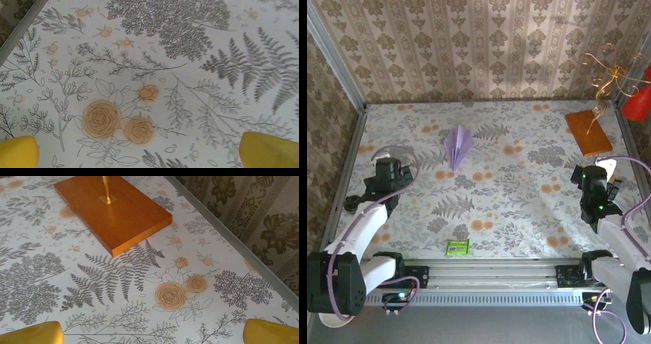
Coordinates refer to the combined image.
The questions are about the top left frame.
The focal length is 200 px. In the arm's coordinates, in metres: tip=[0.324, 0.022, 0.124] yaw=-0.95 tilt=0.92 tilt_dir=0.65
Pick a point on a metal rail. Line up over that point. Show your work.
Metal rail: pixel (23, 31)
Where the gripper would land: (143, 157)
Gap right in the image ≈ -0.157 m
Gap up in the image ≈ 0.158 m
Image right, in the arm's axes = (cos(yaw), sin(yaw)) = (cos(-0.95), sin(-0.95)) = (0.582, -0.813)
Image up, in the arm's axes = (-sin(yaw), cos(yaw)) = (0.813, 0.582)
Move = gap right × image right + gap up × image up = -0.157 × (0.582, -0.813) + 0.158 × (0.813, 0.582) = (0.037, 0.220) m
Target = tip + move = (0.324, 0.022) + (0.037, 0.220) = (0.361, 0.242) m
Length of the move = √(0.037² + 0.220²) = 0.223 m
Already lined up (within 0.02 m)? 0.223 ≥ 0.02, so no
